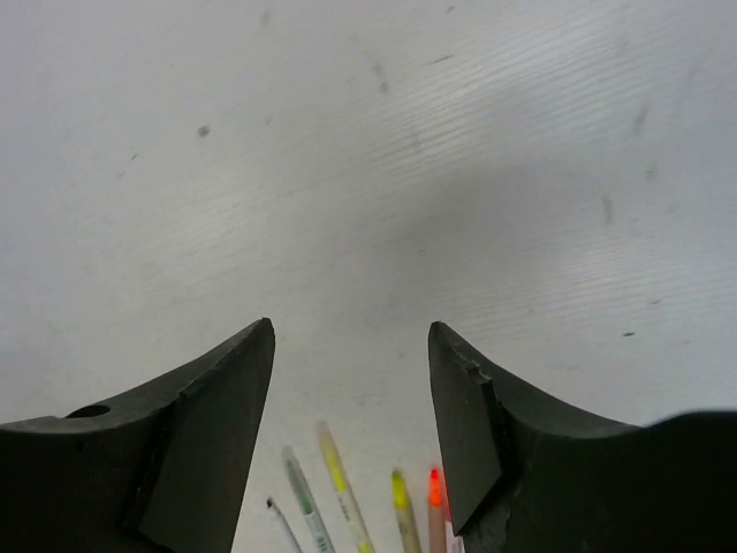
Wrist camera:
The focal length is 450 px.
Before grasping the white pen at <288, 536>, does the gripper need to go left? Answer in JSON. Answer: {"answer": true}
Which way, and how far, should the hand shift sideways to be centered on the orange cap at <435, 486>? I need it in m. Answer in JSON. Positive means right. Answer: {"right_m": 0.052}
